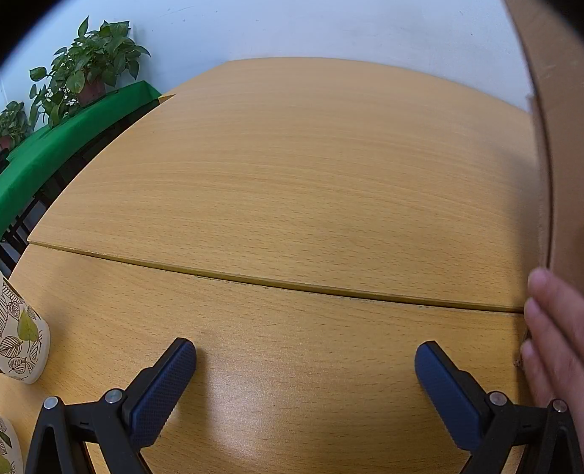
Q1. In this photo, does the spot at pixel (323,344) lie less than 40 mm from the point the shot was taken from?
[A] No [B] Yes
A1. A

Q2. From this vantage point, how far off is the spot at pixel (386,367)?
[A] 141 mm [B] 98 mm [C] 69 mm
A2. B

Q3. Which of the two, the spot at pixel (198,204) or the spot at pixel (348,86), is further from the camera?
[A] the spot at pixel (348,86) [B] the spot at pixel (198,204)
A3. A

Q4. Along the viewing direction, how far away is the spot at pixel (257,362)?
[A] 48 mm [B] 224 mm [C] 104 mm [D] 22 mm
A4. C

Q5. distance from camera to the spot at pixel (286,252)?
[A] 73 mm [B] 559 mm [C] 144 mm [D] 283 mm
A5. C

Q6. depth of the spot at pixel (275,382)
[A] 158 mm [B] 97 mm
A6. B

